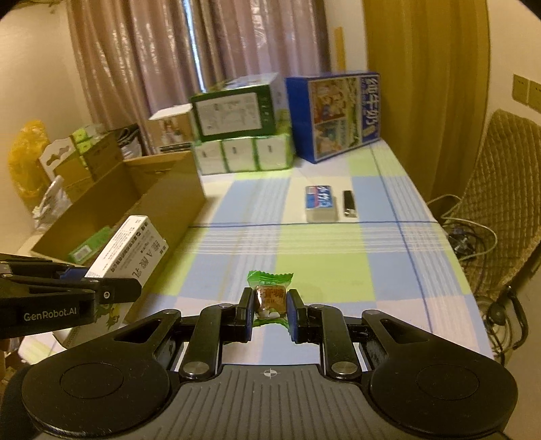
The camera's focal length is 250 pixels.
How much is the distance from the surface at 268,149 to the green-wrapped candy at 269,296?
A) 8.7 cm
B) 29.1 cm
C) 53.2 cm
D) 15.9 cm
C) 53.2 cm
Now find how far the surface at 425,134 is from the surface at 429,337.
A) 195.2 cm
B) 92.4 cm
B) 92.4 cm
Please compare the surface at 256,297 and the surface at 262,91 and say which is nearer to the camera.
A) the surface at 256,297
B) the surface at 262,91
A) the surface at 256,297
I need to know if the green-wrapped candy at 269,296 is closer than 25 cm to the camera.
A) No
B) Yes
B) Yes
Range to the surface at 299,70?
A) 65.4 cm
B) 31.6 cm
C) 15.3 cm
D) 135.2 cm
D) 135.2 cm
Please determine how far apart the surface at 262,91 and the surface at 409,117 are.
A) 53.0 cm
B) 108.9 cm
A) 53.0 cm
distance the surface at 299,70 and the surface at 256,297
A) 162.6 cm
B) 87.9 cm
A) 162.6 cm
For the surface at 429,337 and the surface at 409,117, whose distance to the camera is larger?
A) the surface at 429,337
B) the surface at 409,117
B) the surface at 409,117
